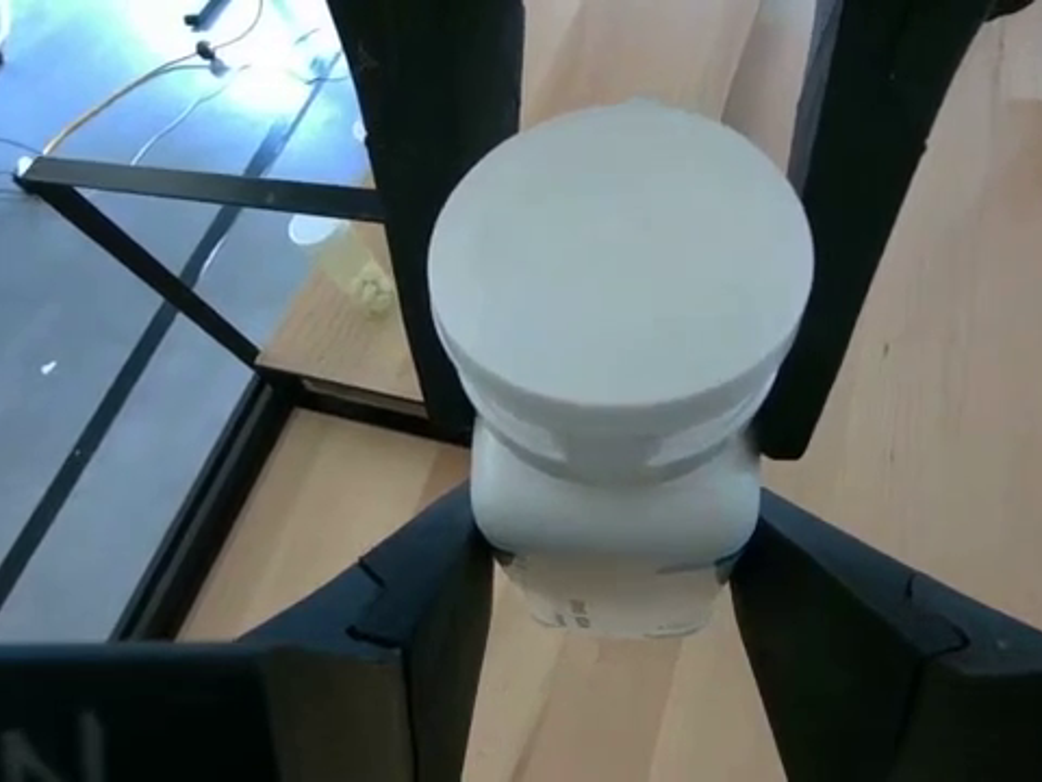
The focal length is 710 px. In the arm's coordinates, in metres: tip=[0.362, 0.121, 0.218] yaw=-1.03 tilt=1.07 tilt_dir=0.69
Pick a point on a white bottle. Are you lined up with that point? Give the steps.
White bottle: pixel (617, 370)
Going straight down, the gripper lands at: (616, 519)
Offset right in the picture ≈ 0.009 m
Offset up in the picture ≈ -0.014 m, after correcting for the viewing angle (in raw pixels, the point is above the landing spot)
Picture right, in the arm's axes = (cos(yaw), sin(yaw)) = (cos(-1.03), sin(-1.03)) = (0.515, -0.857)
Picture up, in the arm's axes = (-sin(yaw), cos(yaw)) = (0.857, 0.515)
Move = offset right × picture right + offset up × picture up = 0.009 × (0.515, -0.857) + (-0.014) × (0.857, 0.515) = (-0.007, -0.015) m
New position = tip + move = (0.362, 0.121) + (-0.007, -0.015) = (0.355, 0.106) m
Distance to move = √((-0.007)² + (-0.015)²) = 0.017 m
Lined up (within 0.02 m)? 0.017 < 0.02, so yes
